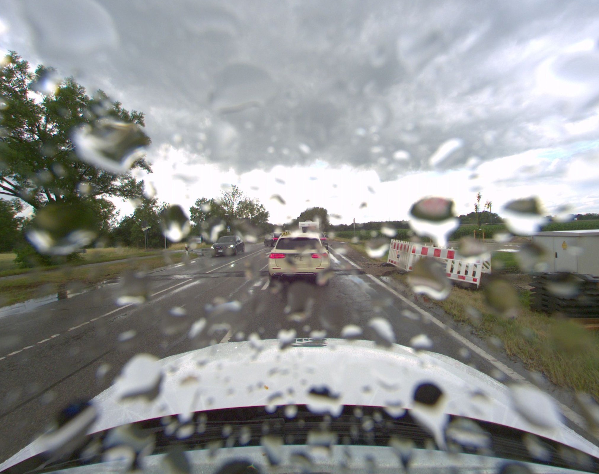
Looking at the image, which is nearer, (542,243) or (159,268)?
(542,243)

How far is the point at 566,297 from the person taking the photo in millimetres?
5583

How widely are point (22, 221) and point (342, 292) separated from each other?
79.3m

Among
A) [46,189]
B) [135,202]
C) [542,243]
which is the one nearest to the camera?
[542,243]

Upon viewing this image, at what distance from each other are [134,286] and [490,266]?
15.2 m

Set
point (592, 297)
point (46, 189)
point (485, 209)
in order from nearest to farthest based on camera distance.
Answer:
point (592, 297) → point (485, 209) → point (46, 189)

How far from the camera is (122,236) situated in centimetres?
6668

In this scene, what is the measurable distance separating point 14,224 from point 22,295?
71.0 meters

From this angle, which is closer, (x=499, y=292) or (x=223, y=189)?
(x=499, y=292)

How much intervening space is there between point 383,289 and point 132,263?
1653 cm

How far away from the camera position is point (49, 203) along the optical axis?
1784 centimetres

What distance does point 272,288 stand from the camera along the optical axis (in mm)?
7756

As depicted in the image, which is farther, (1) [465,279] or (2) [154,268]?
(2) [154,268]

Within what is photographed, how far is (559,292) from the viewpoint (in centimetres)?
563

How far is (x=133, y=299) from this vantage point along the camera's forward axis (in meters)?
6.99

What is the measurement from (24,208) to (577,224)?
2755 inches

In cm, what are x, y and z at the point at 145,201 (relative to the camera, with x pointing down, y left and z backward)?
(-293, 1294, -2405)

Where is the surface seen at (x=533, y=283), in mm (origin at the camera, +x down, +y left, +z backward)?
(975, -5017, -6227)

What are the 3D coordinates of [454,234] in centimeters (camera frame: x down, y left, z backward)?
(-36, -2294, -4266)

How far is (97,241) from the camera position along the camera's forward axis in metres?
62.0

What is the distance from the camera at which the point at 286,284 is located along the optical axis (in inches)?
310

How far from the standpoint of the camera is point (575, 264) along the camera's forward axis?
31.6ft

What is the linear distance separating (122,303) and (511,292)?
1045cm
